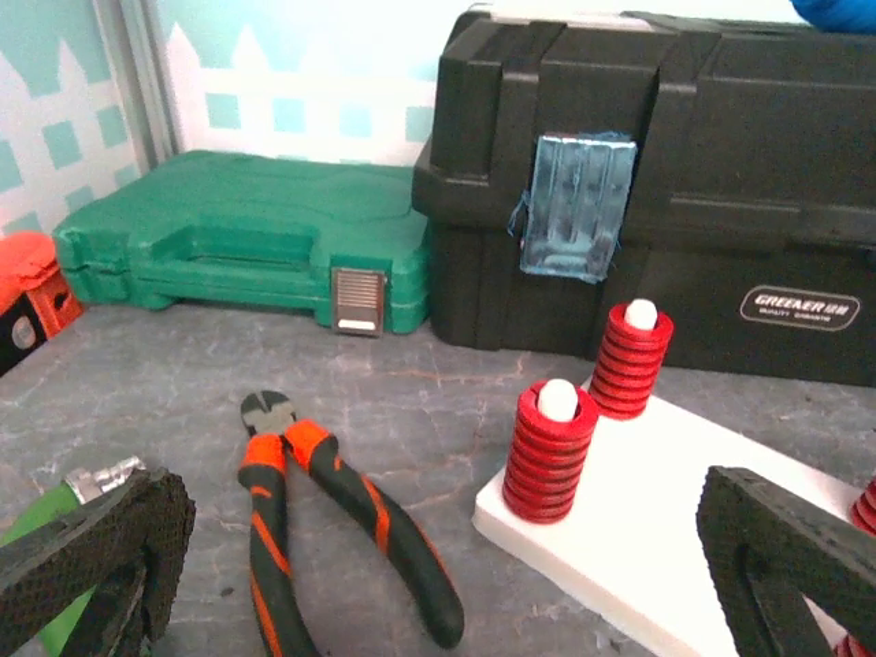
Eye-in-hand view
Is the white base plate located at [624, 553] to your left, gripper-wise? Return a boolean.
false
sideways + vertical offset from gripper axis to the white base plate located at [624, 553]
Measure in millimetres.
Go 67 millimetres to the right and 94 millimetres down.
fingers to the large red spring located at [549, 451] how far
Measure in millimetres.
Around 105 millimetres, I'd say.
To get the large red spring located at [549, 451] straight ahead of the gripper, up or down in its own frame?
The gripper should go down.
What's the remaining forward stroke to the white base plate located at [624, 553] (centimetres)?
7.8 centimetres ahead.
